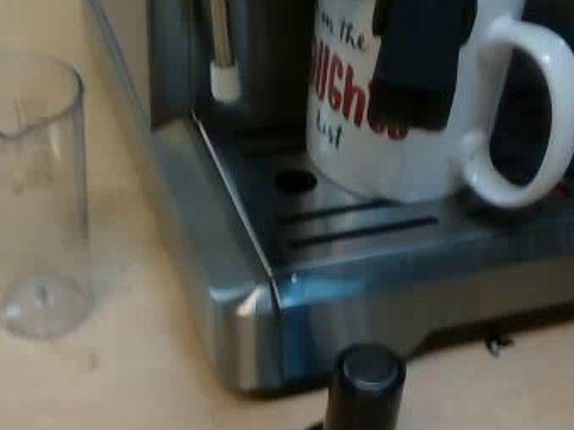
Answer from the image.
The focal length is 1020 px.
So how far away from us is the white mug at (353, 153) in this picture (inches)? Answer in a sentence.
Measured from the camera, the white mug at (353, 153) is 16.5 inches away.
the camera and the point at (385, 183) more than 33 inches apart?
nope
I'm trying to figure out if the point at (43, 159) or the point at (227, 109) is closer to the camera. Which? Answer in a sentence.
The nearer to the camera, of the point at (43, 159) and the point at (227, 109), is the point at (43, 159).
Estimate how far from the lens the point at (451, 158) is. I need it in inches. Answer in a sentence.
The distance from the camera to the point at (451, 158) is 16.4 inches.
Give me the range from the camera to the point at (310, 305). I need it in inches. Answer in a sentence.
The distance from the camera to the point at (310, 305) is 15.1 inches.
How much distance separates the camera from the point at (309, 209) (inches)? Answer in a sentence.
The point at (309, 209) lies at roughly 16.5 inches from the camera.
Q: distance between the white mug at (353, 153) and the point at (148, 26) (inches)? Answer in a sentence.
Measured point to point, the white mug at (353, 153) and the point at (148, 26) are 4.1 inches apart.
